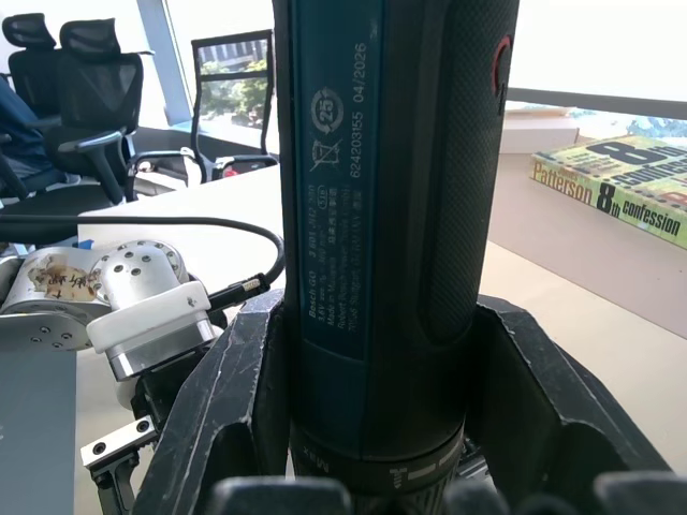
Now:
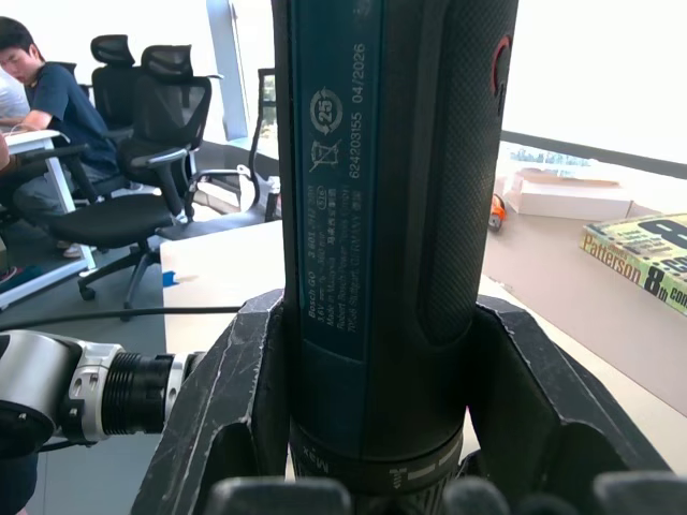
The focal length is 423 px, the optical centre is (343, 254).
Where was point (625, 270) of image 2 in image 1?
[576, 193]
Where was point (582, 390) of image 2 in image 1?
on the gripper
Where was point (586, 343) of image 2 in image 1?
[542, 263]
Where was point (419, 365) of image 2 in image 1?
on the gripper
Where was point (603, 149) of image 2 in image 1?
[551, 91]
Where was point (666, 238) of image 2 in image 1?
[614, 157]
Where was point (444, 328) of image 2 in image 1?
on the gripper
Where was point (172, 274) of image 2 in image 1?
[90, 243]
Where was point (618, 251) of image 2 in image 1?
[568, 173]
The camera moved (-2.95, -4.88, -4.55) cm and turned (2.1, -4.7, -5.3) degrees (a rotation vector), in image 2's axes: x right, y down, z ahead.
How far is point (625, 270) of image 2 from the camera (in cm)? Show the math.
In image 1: (576, 193)
Lens distortion: small
With the camera's turn undone = (576, 193) rotated by (-2.1, 4.7, 5.3) degrees = (627, 230)
Parallax in y = 230 - 270 = -40 px
Pixels from centre = 230 - 254 = -24 px
Depth = (focal length · move down - pixels from centre · move ahead) / parallax = (423 · (-4.88) - (-24) · (-4.55)) / (-40) = (-2064.24 - 109.2) / (-40) = -2173.44 / (-40) = 54.3 cm
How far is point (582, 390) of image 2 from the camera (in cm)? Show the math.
In image 1: it moves with the camera, so can't triangulate
Depth by eye ≈ 5.9 cm
